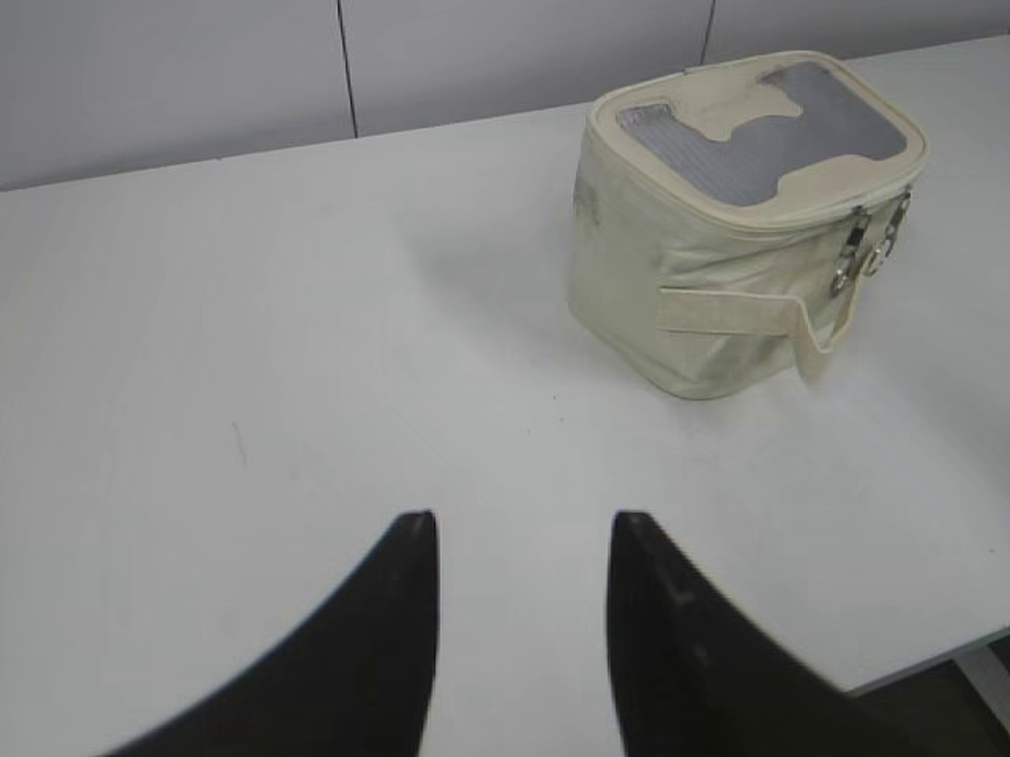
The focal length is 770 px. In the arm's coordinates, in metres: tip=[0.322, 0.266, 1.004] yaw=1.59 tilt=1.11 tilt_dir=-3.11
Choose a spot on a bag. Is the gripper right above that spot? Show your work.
Bag: pixel (742, 237)
Where the gripper would land: below the image
Gap right in the image ≈ 0.110 m
Gap up in the image ≈ 0.245 m
Image right, in the arm's axes = (cos(yaw), sin(yaw)) = (cos(1.59), sin(1.59)) = (-0.019, 1.000)
Image up, in the arm's axes = (-sin(yaw), cos(yaw)) = (-1.000, -0.019)
Move = gap right · image right + gap up · image up = 0.110 · (-0.019, 1.000) + 0.245 · (-1.000, -0.019) = (-0.247, 0.105) m
New position = tip + move = (0.322, 0.266) + (-0.247, 0.105) = (0.075, 0.371) m
Length of the move = √((-0.247)² + 0.105²) = 0.268 m
Lined up (within 0.02 m)? 0.268 ≥ 0.02, so no
